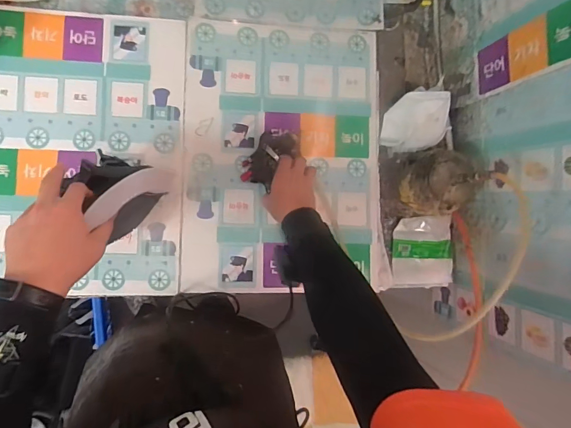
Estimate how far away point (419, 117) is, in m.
0.751
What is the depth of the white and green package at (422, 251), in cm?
79.8
